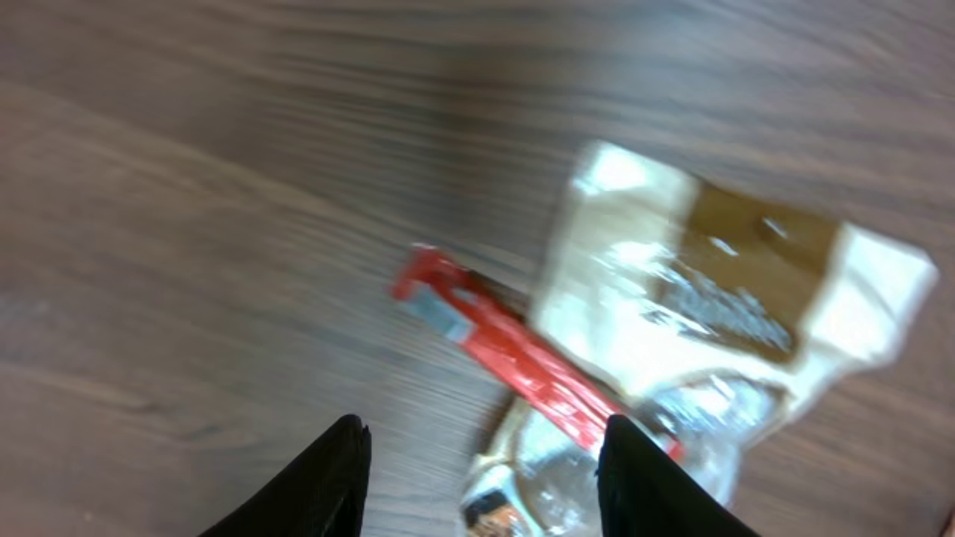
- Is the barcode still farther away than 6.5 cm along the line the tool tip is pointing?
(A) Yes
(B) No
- A
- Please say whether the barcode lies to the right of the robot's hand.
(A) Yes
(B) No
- B
